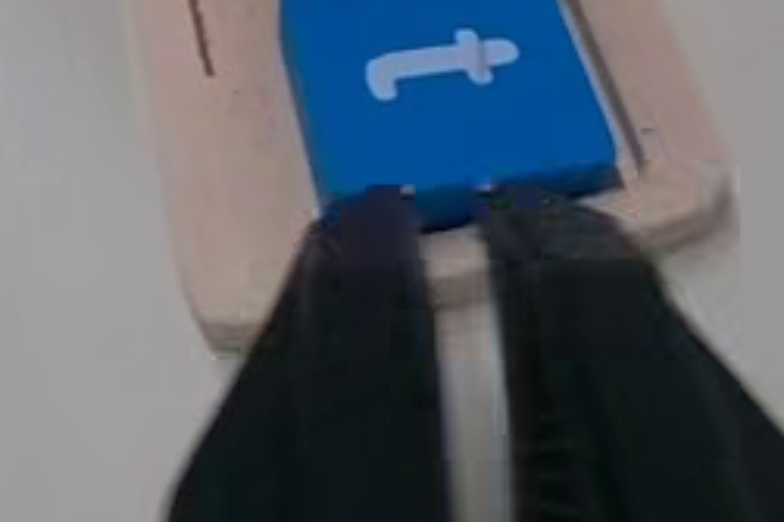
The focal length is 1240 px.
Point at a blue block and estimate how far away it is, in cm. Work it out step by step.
Position in the image: (441, 85)
Edges: (302, 115), (576, 50)
Span in pixels = √((576 - 302)² + (115 - 50)²) = 282 px
Actual span ≈ 2.8 cm
Depth = focal length · actual span / span in pixels = 1240 · 2.8 / 282 = 12.3 cm
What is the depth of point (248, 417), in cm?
7.2
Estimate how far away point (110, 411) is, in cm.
11.7
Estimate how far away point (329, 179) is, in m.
0.114
